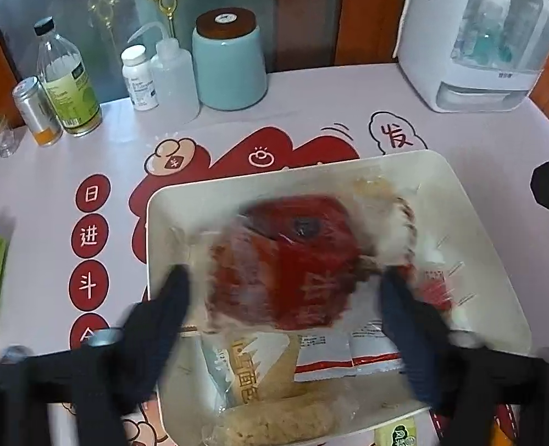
Operator: For this image, determine the depth of pixel column 226, row 181. Give it in millimetres. Return JSON.
Robot: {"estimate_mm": 316}
Operator: For this image, determine the depth of the white appliance at pixel column 481, row 27. Give it in millimetres. Return JSON.
Robot: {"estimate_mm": 369}
Operator: For this image, determine the depth of the white tray at pixel column 481, row 247. Give it in millimetres. Return JSON.
Robot: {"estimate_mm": 290}
Operator: For this image, determine the depth of the teal canister at pixel column 228, row 60. Give it in millimetres. Return JSON.
Robot: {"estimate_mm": 416}
Operator: For this image, determine the depth of pixel column 162, row 216. Give it in millimetres. Return JSON.
Robot: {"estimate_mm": 322}
Operator: For this image, determine the depth of pixel column 270, row 131. Give it in millimetres. Return JSON.
Robot: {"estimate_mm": 471}
